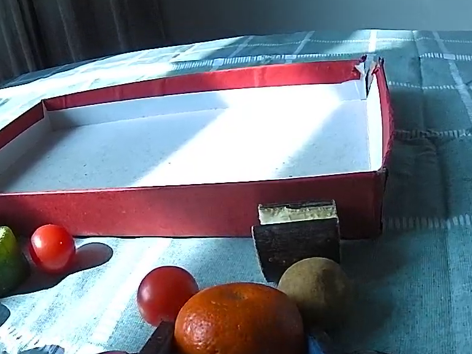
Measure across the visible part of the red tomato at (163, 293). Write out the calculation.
True size ≈ 2.7 cm
Edges: (143, 319), (183, 268)
Size in pixels = √((183 − 143)² + (319 − 268)²) = 65 px
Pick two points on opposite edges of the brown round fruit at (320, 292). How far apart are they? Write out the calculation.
True size ≈ 2.8 cm
Edges: (298, 261), (341, 321)
Size in pixels = √((341 − 298)² + (321 − 261)²) = 74 px
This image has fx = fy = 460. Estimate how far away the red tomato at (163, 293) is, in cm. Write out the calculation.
Depth = focal length × true size / size in pixels = 460 × 2.7 / 65 = 19.1 cm
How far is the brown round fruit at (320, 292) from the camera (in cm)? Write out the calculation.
Depth = focal length × true size / size in pixels = 460 × 2.8 / 74 = 17.4 cm
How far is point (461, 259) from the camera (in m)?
0.189
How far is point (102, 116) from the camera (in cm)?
41.8
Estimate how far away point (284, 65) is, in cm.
36.4
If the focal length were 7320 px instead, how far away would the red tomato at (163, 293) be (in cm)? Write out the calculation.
Depth = focal length × true size / size in pixels = 7320 × 2.7 / 65 = 304.1 cm
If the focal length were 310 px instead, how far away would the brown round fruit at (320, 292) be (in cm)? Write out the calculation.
Depth = focal length × true size / size in pixels = 310 × 2.8 / 74 = 11.7 cm
